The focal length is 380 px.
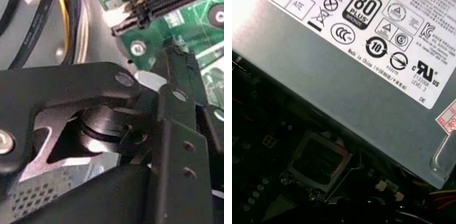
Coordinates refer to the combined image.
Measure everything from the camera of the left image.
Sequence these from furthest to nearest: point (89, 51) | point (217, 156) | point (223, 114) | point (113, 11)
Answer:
point (89, 51) → point (113, 11) → point (223, 114) → point (217, 156)

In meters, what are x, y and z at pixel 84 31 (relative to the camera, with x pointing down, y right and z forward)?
(-0.040, -0.014, 0.187)

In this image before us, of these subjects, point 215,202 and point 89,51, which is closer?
point 215,202

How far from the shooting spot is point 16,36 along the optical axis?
213mm

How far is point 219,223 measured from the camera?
0.08m

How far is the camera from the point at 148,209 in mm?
74

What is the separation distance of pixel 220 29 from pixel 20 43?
11.1 centimetres

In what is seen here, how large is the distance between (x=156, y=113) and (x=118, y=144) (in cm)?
1.5

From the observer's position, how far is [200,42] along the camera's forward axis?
0.18 m

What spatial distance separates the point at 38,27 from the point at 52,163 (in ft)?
0.30

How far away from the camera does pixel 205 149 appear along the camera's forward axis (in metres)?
0.09

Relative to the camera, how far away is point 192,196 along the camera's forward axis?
7.6cm

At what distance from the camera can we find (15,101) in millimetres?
86

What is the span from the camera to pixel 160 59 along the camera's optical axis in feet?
0.48

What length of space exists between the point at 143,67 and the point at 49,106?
112 millimetres

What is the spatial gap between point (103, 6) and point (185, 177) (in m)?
0.12

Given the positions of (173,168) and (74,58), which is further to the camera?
(74,58)

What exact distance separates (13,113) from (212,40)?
124mm

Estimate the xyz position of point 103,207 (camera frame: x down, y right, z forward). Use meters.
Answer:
(0.018, -0.001, 0.073)

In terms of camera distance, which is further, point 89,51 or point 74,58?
point 89,51

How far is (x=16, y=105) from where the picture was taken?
84 mm

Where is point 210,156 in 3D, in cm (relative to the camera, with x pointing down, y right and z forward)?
(1.3, 2.8, 10.7)

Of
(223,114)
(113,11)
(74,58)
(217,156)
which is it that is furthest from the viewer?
(74,58)
